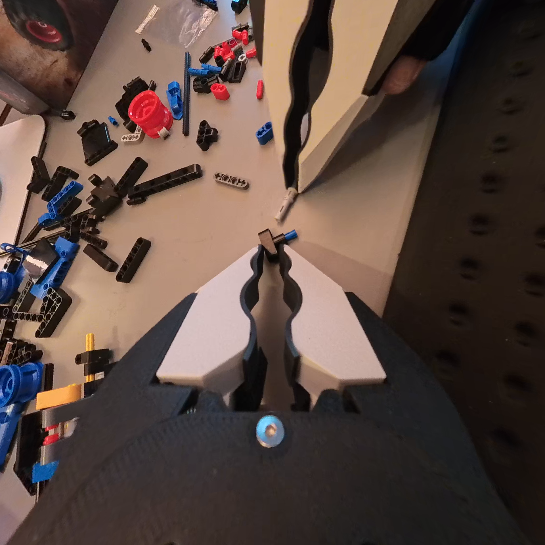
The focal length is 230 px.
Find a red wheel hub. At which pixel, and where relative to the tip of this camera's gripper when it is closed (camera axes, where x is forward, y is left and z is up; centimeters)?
(150, 113), offset (4.2, 10.3, 11.9)

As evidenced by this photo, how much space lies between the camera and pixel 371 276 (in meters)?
0.14

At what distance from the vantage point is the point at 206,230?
6.94 inches

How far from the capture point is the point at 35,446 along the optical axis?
0.383 feet

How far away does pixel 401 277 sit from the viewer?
12.1 cm

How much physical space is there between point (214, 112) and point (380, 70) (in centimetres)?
15.4

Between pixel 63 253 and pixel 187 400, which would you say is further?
pixel 63 253

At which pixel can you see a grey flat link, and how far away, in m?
[231, 180], 0.175 m

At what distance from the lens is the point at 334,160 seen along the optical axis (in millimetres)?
158

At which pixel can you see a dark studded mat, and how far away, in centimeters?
[477,265], 10.4 centimeters

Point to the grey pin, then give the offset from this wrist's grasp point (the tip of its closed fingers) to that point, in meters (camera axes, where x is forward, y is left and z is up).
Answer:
(285, 204), offset (0.005, -0.009, 0.031)

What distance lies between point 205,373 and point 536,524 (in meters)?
0.13

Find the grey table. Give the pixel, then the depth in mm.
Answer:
(191, 224), 182 mm

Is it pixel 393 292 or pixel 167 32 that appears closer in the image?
pixel 393 292

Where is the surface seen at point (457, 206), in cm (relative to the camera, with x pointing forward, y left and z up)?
(11.3, -9.1, 3.3)

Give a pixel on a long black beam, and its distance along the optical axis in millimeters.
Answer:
(166, 183), 190 millimeters

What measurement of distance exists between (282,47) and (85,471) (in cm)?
16.8

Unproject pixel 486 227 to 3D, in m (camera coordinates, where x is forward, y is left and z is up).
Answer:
(0.106, -0.099, 0.021)

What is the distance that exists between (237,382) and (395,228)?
12.3cm

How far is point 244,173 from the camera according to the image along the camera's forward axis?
6.98 inches

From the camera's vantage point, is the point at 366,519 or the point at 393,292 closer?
the point at 366,519

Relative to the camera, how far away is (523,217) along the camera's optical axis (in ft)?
0.34

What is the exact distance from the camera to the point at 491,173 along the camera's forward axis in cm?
11.0
